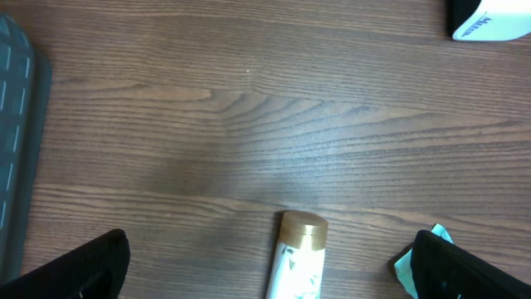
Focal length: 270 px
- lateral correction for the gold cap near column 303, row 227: Right.
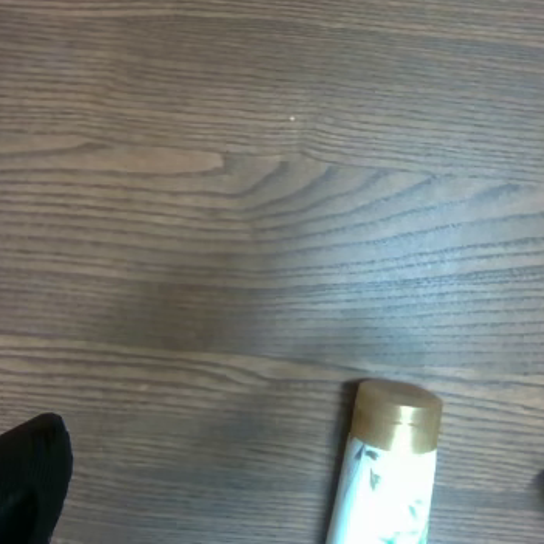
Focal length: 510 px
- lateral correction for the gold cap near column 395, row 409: Right.
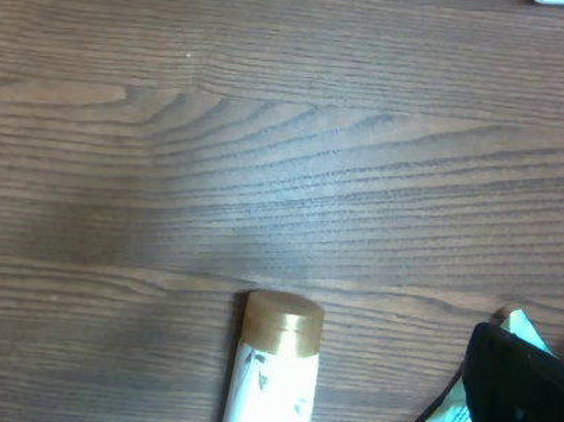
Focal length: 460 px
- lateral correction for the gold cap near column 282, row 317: Right.
